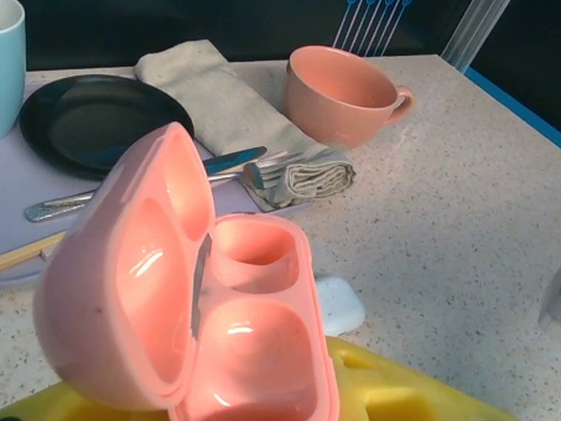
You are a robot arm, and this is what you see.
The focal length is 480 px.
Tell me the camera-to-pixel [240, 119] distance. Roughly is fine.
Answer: ~48 centimetres
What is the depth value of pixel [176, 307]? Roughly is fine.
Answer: ~7 centimetres
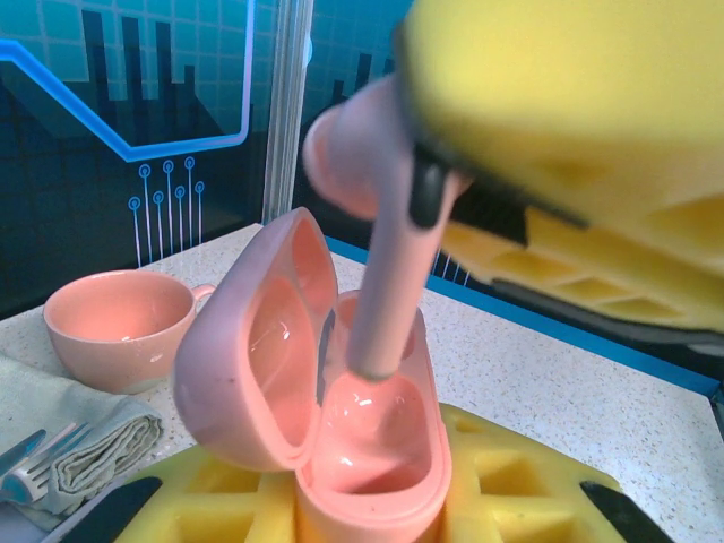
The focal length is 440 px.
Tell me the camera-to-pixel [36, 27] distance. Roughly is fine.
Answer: ~40 centimetres
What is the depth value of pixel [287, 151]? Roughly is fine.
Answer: ~75 centimetres
